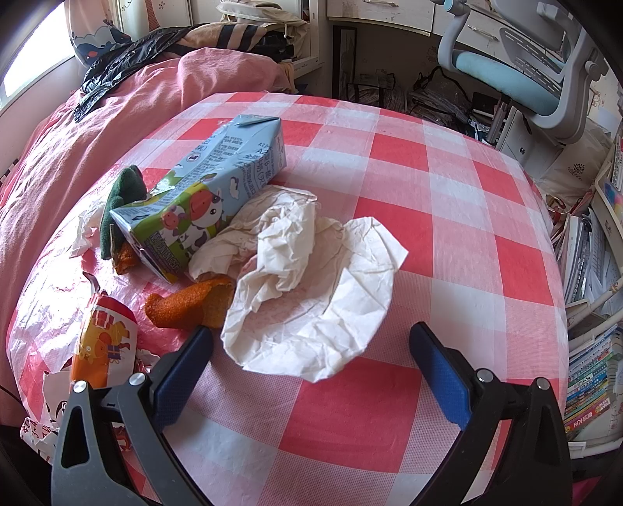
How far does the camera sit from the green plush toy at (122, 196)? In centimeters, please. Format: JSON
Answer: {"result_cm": 11.9}
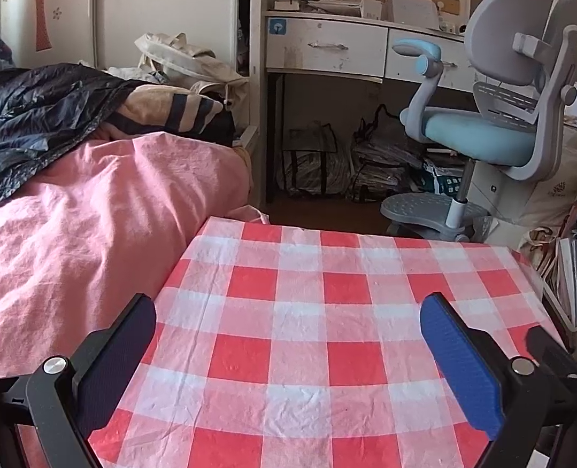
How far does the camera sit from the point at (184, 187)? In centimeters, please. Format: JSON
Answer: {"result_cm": 51.1}
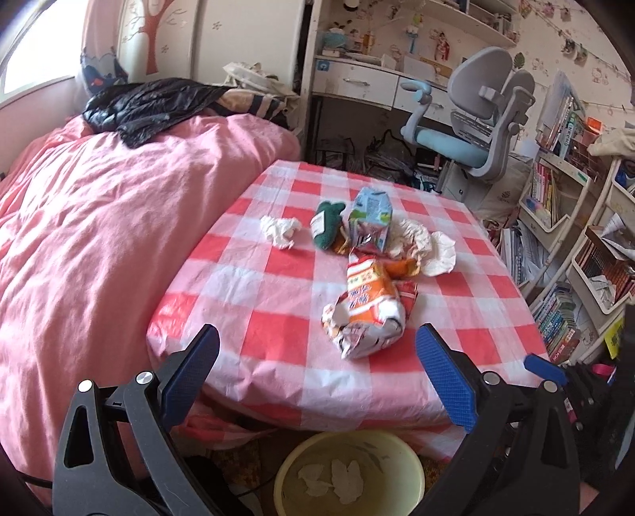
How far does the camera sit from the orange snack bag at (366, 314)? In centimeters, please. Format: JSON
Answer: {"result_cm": 22.6}
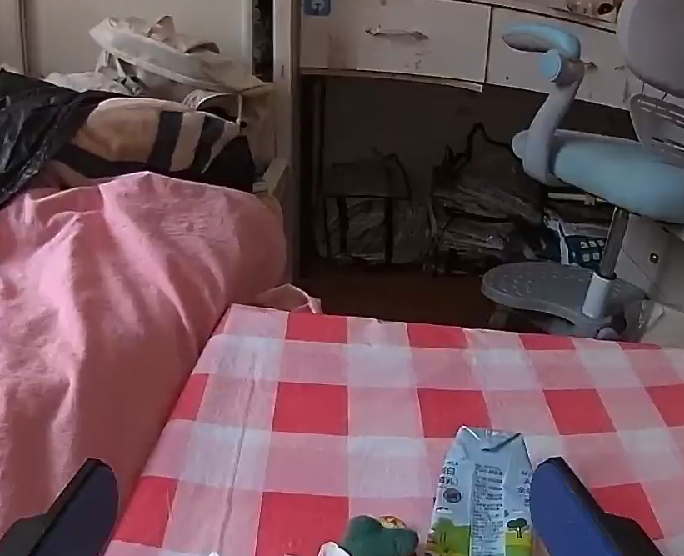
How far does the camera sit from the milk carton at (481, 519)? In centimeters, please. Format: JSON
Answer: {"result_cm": 26.0}
